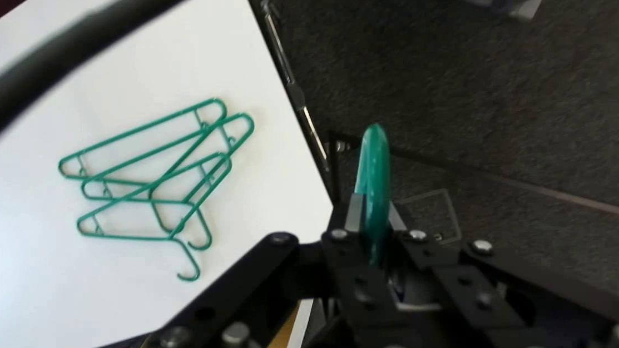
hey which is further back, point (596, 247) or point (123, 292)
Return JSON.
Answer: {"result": "point (596, 247)"}
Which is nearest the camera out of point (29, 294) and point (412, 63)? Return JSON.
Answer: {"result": "point (29, 294)"}
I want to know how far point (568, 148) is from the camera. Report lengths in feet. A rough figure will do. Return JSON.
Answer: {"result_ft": 4}
